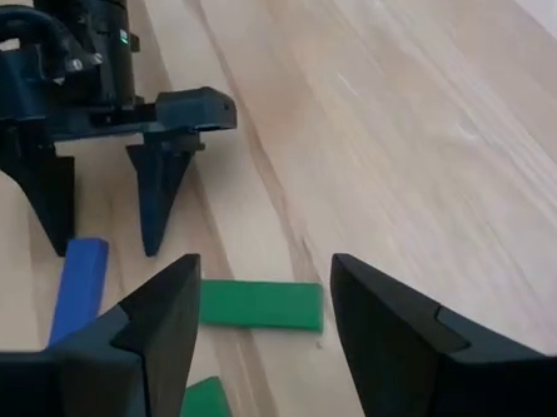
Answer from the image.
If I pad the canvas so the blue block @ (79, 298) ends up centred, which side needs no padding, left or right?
right
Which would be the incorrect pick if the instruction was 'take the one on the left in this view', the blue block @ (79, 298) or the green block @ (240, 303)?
the green block
